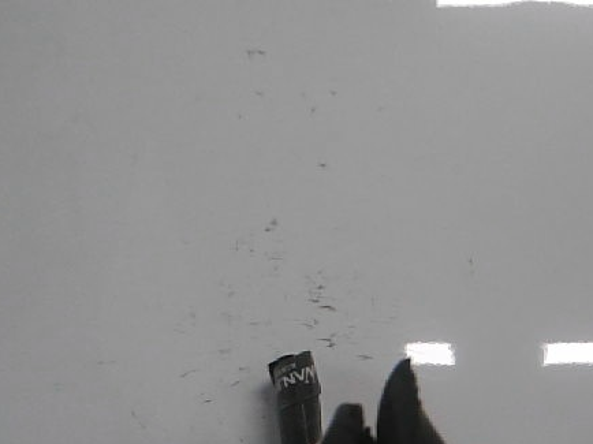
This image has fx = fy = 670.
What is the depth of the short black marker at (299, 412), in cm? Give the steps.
Real span ≈ 1.9 cm
Edge pixels: (278, 416), (320, 409)
Apparent span = √((320 - 278)² + (416 - 409)²) = 43 px
Distance = focal length × real span / apparent span = 670 × 1.9 / 43 = 29.6 cm
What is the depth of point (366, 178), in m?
0.349
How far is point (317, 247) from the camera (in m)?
0.343
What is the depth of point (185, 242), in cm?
34.2
